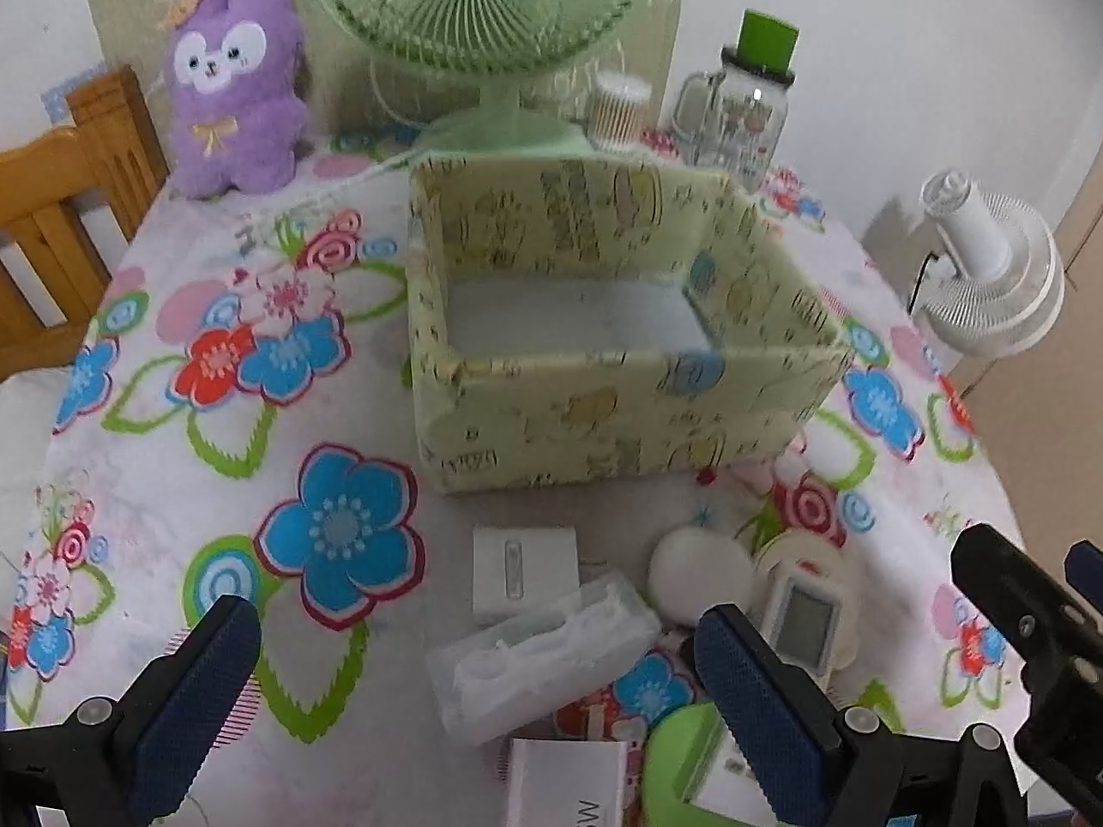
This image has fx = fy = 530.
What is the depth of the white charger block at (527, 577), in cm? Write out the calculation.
Actual size ≈ 4.5 cm
Edge pixels: (473, 577), (579, 577)
Size in the image = 579 − 473 = 106 px
Depth = focal length × actual size / size in the image = 530 × 4.5 / 106 = 22.5 cm
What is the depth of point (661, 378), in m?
0.18
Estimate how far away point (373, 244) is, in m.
0.37
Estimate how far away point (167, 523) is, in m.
0.25
